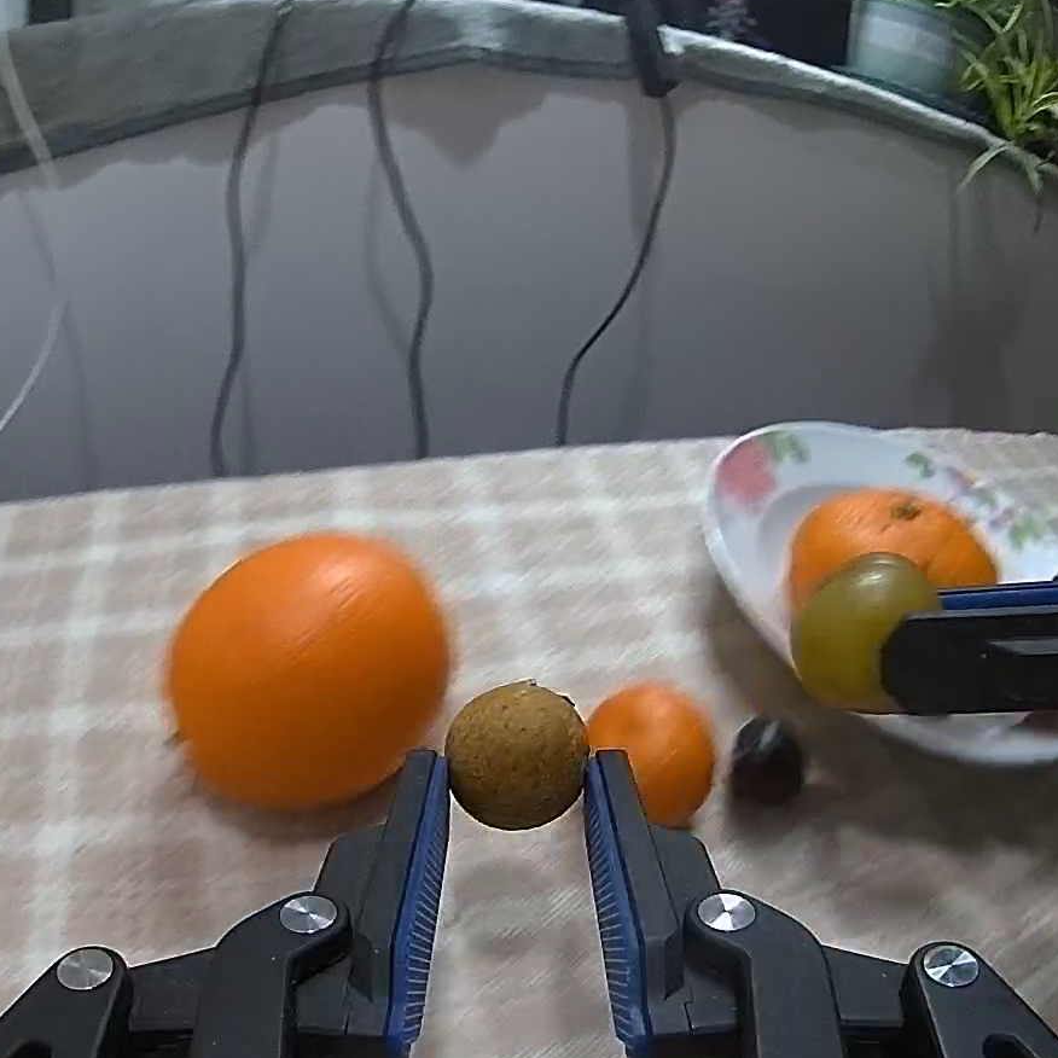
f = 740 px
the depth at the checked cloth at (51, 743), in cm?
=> 18.2 cm
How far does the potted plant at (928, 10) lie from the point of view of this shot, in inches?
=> 16.1 in
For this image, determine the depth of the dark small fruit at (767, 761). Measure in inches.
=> 7.5 in
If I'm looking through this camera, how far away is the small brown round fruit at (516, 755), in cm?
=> 11.7 cm
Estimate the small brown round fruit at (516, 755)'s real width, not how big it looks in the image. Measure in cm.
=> 2.4 cm
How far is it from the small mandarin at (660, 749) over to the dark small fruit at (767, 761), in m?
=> 0.040 m
